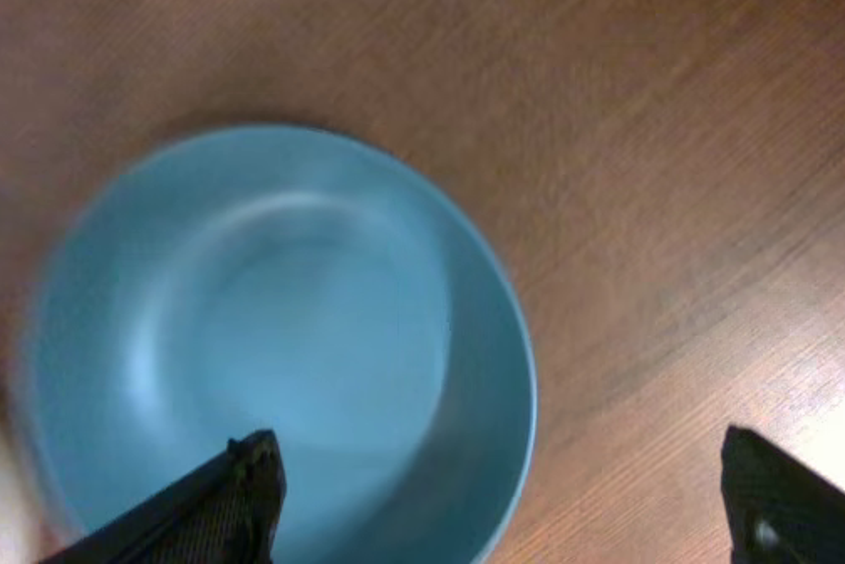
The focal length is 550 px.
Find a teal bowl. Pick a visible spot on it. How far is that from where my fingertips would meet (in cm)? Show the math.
Where the fingertips would meet: pixel (488, 459), depth ≈ 9.5 cm
Teal bowl: pixel (277, 294), depth ≈ 25.3 cm
Ahead = object depth − fingertip depth = 25.3 − 9.5 = 15.8 cm
Right of the fingertips ≈ -9.9 cm
Down from the fingertips ≈ -1.9 cm
Total distance = √(ahead² + right² + down²) = √(15.8² + (-9.9)² + (-1.9)²) = 18.7 cm
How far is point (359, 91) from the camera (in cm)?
24.6
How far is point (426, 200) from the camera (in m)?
0.230
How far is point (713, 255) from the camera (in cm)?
23.6
